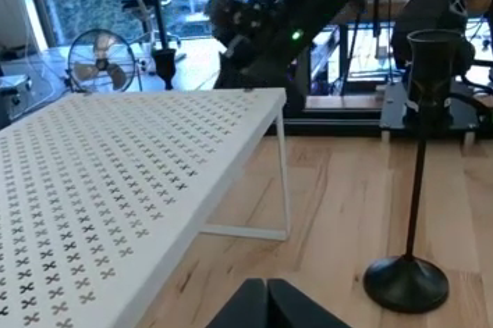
lateral offset of the black holder at x=404, y=281 from the gripper fingers? 5.6 inches right
What's the remaining forward stroke to the black holder at x=404, y=281? 9.8 inches
